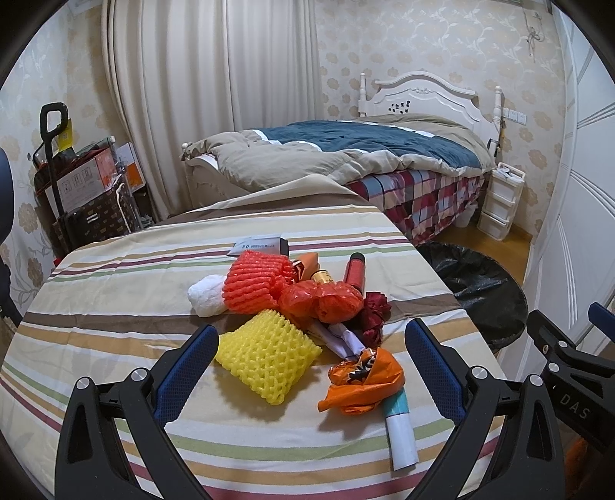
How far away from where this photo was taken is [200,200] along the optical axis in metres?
1.51

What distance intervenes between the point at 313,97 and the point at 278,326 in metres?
2.62

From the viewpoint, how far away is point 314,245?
337mm

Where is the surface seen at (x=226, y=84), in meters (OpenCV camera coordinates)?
(-0.675, -1.429, 1.462)

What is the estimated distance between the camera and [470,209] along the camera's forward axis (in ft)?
4.77

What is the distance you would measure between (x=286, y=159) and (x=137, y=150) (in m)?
1.54

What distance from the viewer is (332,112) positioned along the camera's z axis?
2.35 m

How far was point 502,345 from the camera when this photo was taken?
9.39 inches

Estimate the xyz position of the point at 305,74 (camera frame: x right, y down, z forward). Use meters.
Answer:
(-0.035, -1.895, 1.883)

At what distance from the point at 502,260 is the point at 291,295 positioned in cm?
172.3

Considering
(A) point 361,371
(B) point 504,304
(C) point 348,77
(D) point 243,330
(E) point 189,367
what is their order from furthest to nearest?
(C) point 348,77 → (B) point 504,304 → (D) point 243,330 → (A) point 361,371 → (E) point 189,367

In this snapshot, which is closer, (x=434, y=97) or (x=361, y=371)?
(x=361, y=371)

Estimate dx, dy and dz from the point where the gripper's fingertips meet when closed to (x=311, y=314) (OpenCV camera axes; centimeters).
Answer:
(0.3, 1.3, 6.7)

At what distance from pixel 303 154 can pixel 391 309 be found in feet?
1.58

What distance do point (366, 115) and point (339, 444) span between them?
2822 millimetres

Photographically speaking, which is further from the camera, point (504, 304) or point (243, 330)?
point (504, 304)

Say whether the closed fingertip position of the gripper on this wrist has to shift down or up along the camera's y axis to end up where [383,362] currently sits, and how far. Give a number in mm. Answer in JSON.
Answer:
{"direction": "down", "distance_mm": 38}

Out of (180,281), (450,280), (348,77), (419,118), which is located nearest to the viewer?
(180,281)

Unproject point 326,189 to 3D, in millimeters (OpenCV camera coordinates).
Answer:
(34, -133, 444)

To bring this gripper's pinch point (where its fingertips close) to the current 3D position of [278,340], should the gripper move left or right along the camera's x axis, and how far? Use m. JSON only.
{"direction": "left", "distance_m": 0.023}

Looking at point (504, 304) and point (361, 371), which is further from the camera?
point (504, 304)

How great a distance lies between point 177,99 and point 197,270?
1852 mm

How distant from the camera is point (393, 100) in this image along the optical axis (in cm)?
192.1

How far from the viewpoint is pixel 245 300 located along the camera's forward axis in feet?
0.68

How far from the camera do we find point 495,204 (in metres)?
1.36

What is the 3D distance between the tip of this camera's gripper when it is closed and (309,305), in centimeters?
6.4

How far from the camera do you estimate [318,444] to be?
13.4 cm
